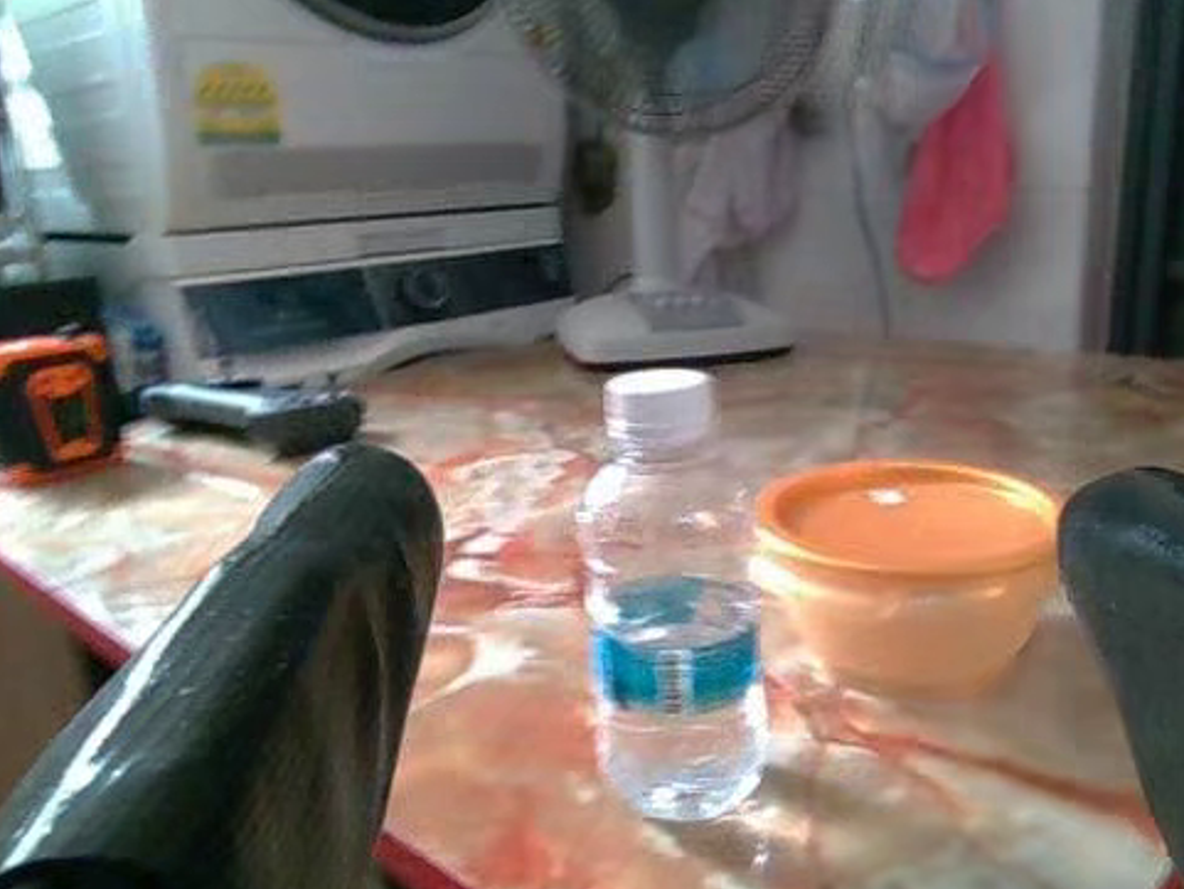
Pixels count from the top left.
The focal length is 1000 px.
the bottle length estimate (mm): 140
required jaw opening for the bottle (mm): 52
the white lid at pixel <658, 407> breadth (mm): 34
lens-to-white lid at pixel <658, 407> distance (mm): 300
